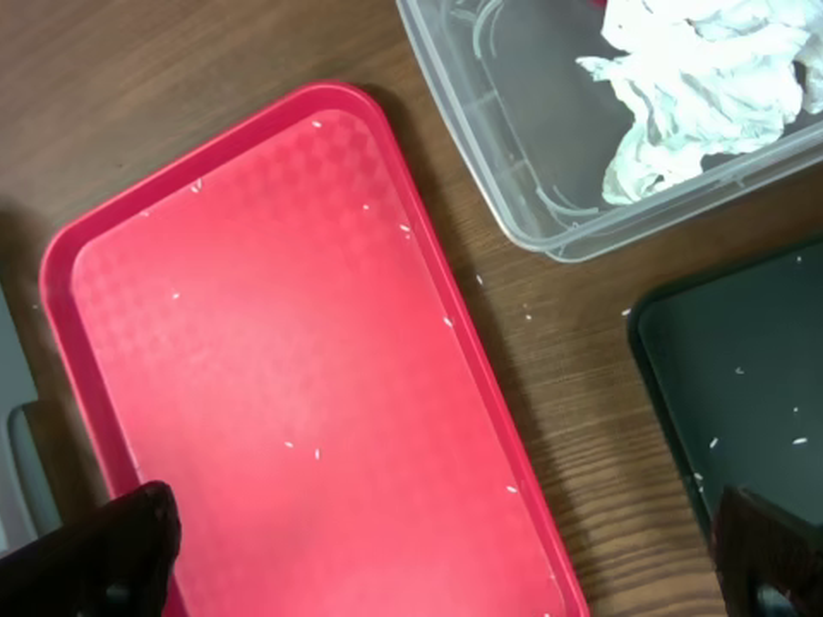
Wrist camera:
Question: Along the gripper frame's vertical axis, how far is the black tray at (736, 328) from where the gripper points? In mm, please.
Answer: Down: 71 mm

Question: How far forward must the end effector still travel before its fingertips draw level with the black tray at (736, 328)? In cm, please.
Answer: 21.2 cm

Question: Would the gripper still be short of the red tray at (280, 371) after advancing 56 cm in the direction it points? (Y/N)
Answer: N

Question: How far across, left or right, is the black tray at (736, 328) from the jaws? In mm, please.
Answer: Right: 166 mm

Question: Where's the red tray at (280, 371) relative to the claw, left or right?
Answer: Left

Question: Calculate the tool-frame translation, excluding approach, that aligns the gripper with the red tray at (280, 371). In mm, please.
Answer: Left: 115 mm, down: 129 mm

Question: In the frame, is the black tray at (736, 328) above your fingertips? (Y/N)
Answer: Y

